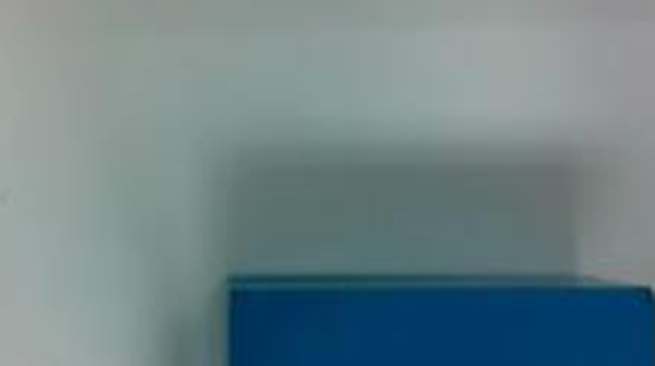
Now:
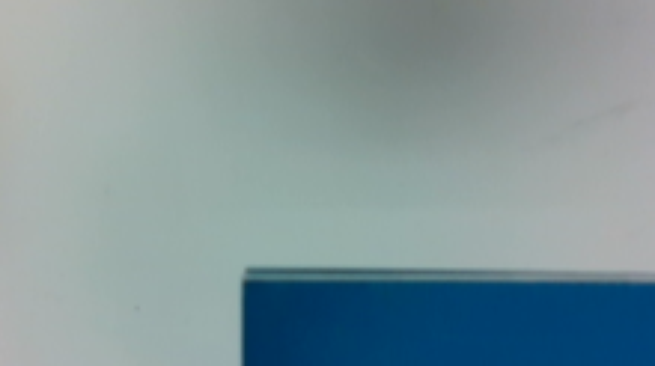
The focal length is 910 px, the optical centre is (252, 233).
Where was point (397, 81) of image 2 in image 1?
[458, 41]
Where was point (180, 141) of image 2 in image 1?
[129, 135]
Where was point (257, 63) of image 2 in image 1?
[246, 16]
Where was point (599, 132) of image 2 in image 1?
out of view
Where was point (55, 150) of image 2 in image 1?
out of view
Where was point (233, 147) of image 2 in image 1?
[211, 143]
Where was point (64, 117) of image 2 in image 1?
out of view
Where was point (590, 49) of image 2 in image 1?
out of view
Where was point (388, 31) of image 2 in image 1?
out of view
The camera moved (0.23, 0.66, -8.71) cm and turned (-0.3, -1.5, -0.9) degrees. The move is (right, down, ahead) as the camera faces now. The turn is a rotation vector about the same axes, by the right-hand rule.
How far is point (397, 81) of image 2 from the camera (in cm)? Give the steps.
Same point in image 1: (458, 41)
Lens distortion: small
With the camera's turn undone = (458, 41) rotated by (0.3, 1.5, 0.9) degrees = (487, 38)
Parallax in x = 487 - 397 = 90 px
Pixels from centre = 487 - 252 = 235 px
Depth = (focal length * move right - pixels from centre * move ahead) / parallax = (910 * 0.23 - 235 * (-8.71)) / 90 = (209.3 - (-2046.85)) / 90 = 2256.15 / 90 = 25.1 cm
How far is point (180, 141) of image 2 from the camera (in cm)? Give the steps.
Same point in image 1: (129, 135)
Lens distortion: small
With the camera's turn undone = (129, 135) rotated by (0.3, 1.5, 0.9) degrees = (155, 129)
Parallax in x = 155 - 180 = -25 px
Pixels from centre = 155 - 252 = -97 px
Depth = (focal length * move right - pixels from centre * move ahead) / parallax = (910 * 0.23 - (-97) * (-8.71)) / (-25) = (209.3 - 844.87) / (-25) = -635.57 / (-25) = 25.4 cm
